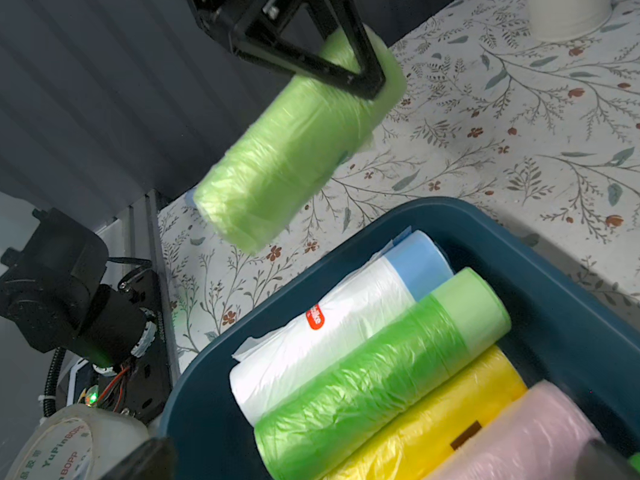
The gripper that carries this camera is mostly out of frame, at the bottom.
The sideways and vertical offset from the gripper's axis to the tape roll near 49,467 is 26.2 centimetres left and 21.1 centimetres down.
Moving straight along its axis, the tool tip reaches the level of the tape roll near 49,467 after 14.5 centimetres.
